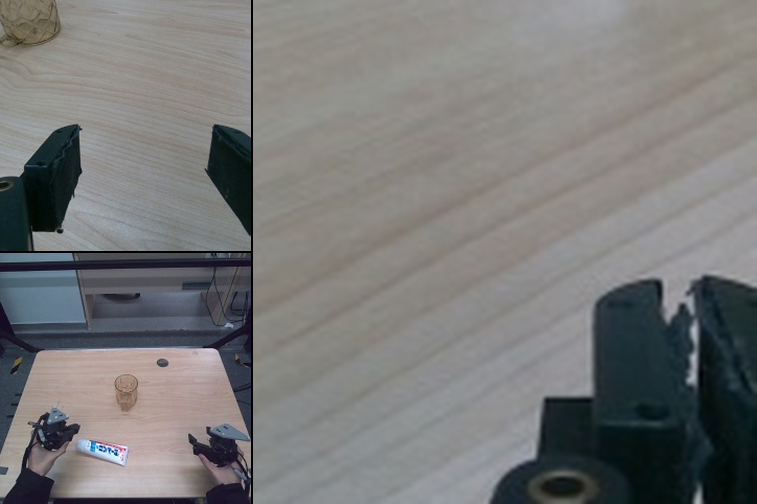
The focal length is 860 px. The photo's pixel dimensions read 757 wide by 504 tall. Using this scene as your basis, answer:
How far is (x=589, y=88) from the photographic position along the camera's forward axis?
22.5cm

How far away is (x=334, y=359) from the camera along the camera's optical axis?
0.622 ft

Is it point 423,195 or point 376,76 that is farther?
point 376,76

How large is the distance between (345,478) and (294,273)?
2.01 inches

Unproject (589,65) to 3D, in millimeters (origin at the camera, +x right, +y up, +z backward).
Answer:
(23, 50, -229)

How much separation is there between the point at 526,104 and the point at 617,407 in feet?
0.503

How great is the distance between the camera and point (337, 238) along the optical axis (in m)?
0.206

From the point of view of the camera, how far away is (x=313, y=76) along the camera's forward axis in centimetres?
23.3

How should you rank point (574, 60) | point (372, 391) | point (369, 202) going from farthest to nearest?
point (574, 60), point (369, 202), point (372, 391)

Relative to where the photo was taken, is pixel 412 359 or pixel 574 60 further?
pixel 574 60

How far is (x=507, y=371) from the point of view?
185 millimetres

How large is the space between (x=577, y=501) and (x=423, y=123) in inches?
6.48

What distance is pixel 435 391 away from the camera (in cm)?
18.4

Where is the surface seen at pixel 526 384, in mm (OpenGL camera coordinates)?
(5, -28, -184)

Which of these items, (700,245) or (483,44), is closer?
(700,245)

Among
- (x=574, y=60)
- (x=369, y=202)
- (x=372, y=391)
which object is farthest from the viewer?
(x=574, y=60)

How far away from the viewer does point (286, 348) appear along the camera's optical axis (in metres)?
0.192

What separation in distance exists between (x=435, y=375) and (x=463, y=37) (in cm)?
9.9

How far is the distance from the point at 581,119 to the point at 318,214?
2.73 inches

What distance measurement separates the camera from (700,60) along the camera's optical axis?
228mm

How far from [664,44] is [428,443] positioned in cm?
12.5

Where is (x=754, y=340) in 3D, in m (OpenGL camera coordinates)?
(0.027, -0.009, -0.088)

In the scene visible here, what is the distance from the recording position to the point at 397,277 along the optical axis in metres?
0.199
